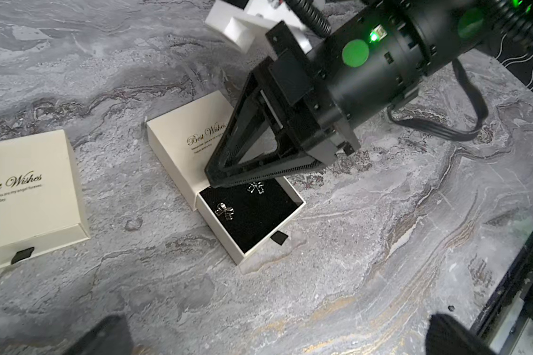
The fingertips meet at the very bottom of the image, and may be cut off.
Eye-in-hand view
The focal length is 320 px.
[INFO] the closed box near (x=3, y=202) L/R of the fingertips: Left
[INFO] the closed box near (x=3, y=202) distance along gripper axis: 119 mm
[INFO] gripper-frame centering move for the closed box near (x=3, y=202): 192 mm to the left and 38 mm down
